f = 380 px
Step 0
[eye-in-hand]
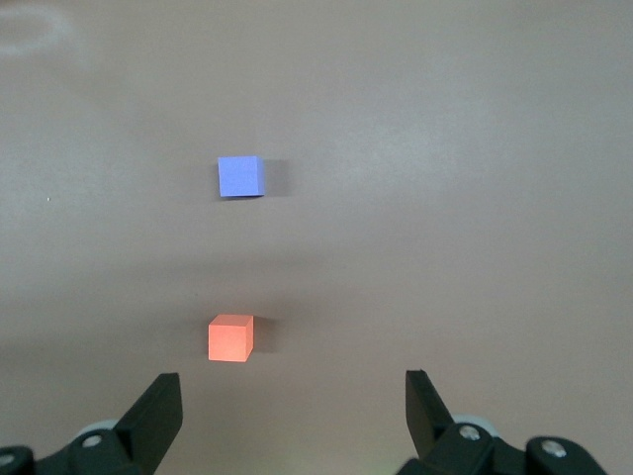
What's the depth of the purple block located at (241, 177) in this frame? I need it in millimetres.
585 mm
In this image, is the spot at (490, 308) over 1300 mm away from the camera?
nope
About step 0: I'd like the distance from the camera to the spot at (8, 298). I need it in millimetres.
684 mm
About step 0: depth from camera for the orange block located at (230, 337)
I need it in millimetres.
617 mm
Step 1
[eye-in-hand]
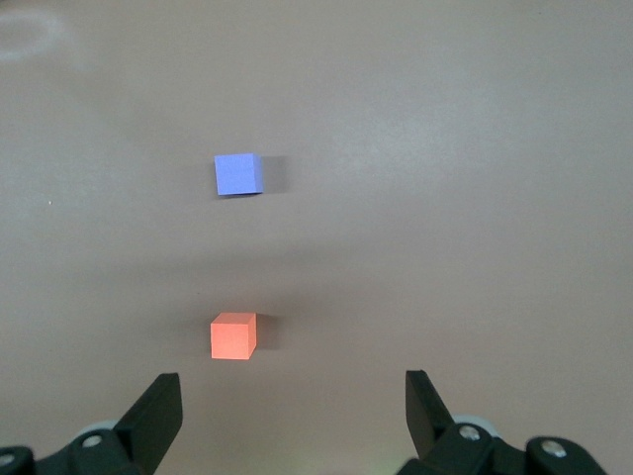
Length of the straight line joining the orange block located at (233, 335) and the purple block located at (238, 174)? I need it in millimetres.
258 mm
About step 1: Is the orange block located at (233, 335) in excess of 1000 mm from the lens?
nope
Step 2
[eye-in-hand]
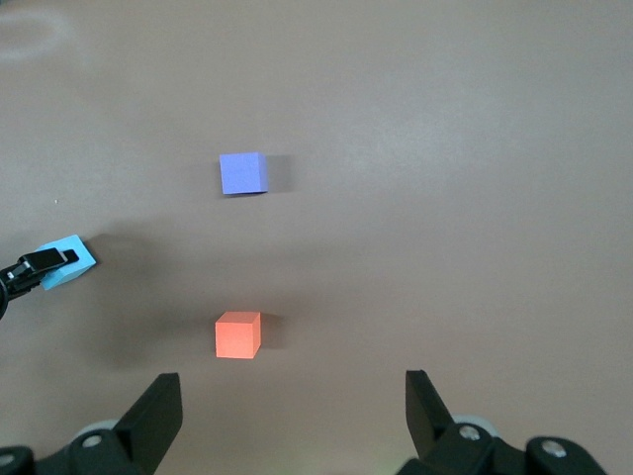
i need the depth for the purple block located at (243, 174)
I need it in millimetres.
581 mm
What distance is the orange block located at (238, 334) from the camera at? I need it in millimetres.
619 mm
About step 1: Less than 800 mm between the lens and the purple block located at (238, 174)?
yep
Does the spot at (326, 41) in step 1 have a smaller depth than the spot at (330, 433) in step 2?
yep
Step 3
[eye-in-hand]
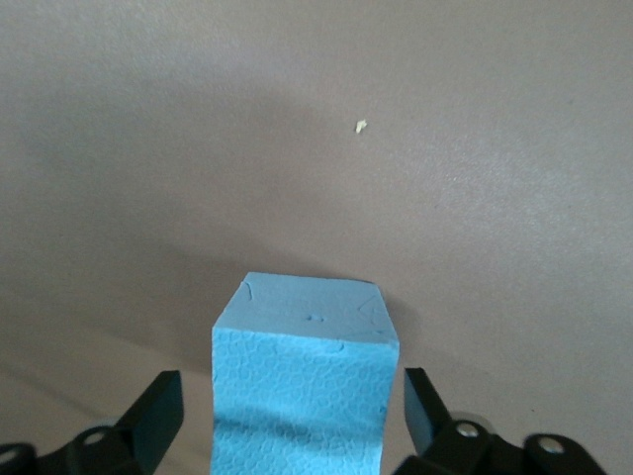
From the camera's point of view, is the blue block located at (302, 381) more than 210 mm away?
nope
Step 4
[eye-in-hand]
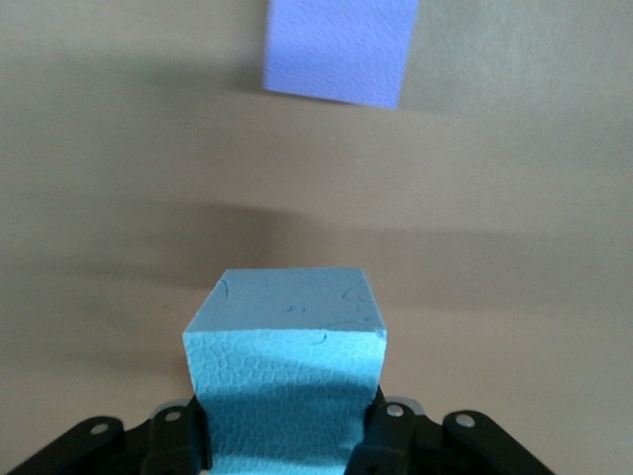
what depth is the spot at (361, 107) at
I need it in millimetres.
222 mm
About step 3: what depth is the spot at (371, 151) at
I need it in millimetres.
159 mm
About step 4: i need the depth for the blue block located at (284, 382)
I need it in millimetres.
115 mm
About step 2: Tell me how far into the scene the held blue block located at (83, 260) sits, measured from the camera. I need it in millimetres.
637 mm
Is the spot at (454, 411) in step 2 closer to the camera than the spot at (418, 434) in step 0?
nope
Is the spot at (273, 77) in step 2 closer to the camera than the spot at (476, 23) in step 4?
nope
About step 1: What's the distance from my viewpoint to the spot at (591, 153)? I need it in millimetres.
604 mm
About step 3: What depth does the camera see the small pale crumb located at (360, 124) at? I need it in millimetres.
156 mm
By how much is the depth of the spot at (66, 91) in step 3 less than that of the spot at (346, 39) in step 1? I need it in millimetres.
445 mm
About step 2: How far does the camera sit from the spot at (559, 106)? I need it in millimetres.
592 mm
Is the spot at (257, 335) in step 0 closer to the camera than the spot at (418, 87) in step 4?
nope
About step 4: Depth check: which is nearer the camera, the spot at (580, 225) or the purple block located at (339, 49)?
the purple block located at (339, 49)
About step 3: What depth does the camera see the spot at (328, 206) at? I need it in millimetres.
164 mm
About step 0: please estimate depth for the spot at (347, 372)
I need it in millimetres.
681 mm
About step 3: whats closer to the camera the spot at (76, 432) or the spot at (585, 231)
the spot at (585, 231)
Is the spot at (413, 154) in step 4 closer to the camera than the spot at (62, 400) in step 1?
yep
